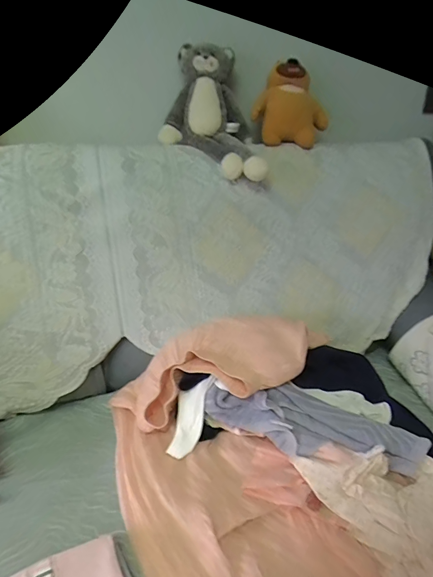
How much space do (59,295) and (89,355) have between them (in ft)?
0.47

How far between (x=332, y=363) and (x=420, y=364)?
0.23 metres

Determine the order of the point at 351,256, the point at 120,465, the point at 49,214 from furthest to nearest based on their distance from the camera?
the point at 351,256
the point at 49,214
the point at 120,465

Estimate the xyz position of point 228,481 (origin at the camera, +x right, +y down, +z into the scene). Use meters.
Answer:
(0.022, 0.335, 0.621)

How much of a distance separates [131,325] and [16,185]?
0.37 metres

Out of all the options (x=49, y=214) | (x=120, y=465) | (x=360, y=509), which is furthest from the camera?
(x=49, y=214)

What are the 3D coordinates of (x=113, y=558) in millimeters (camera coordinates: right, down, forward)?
(-139, 364, 482)

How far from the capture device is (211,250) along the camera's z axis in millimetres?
810

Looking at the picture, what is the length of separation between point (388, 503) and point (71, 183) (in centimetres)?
81.7

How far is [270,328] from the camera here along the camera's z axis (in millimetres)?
737

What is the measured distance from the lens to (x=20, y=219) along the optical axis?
728 mm

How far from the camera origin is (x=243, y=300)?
2.731ft

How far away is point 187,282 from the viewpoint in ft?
2.66

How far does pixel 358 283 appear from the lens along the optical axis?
93.3 cm

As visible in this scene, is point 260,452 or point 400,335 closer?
point 260,452

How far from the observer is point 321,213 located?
867mm

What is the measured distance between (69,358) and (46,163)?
414 mm

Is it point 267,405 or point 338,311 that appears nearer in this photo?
point 267,405

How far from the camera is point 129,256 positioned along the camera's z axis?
0.78m

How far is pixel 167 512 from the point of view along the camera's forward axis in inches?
21.88

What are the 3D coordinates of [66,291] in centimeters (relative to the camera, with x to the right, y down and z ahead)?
(-31.7, 0.6, 75.6)

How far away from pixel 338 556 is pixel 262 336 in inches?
14.46

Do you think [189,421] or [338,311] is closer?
[189,421]
